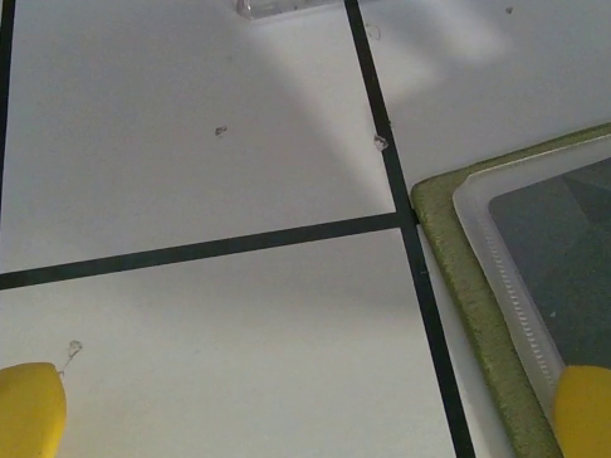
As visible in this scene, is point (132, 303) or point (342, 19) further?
point (342, 19)

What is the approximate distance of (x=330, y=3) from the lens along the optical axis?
0.461ft

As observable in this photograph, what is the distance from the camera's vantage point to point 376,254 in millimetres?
117

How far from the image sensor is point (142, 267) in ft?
0.381

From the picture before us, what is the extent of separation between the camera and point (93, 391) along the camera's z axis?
107mm

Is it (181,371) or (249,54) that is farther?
(249,54)

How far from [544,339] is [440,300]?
22 mm

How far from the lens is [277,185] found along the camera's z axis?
123 millimetres

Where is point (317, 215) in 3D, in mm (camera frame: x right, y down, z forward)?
(3, -3, 120)

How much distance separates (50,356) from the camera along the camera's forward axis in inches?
4.32

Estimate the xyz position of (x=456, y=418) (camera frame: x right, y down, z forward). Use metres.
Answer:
(0.032, 0.039, 0.105)

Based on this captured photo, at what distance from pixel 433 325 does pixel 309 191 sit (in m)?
0.042

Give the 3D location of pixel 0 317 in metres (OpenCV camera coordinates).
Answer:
(-0.069, 0.020, 0.112)

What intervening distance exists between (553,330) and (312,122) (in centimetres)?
7.3

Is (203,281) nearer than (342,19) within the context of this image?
Yes

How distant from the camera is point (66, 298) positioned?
0.114 meters

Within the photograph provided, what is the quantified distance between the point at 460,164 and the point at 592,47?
5.4 cm

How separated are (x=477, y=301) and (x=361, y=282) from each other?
2.5 centimetres

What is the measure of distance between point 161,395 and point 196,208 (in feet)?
0.141

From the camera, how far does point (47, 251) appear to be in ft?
0.386

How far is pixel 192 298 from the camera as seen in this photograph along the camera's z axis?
0.373 feet
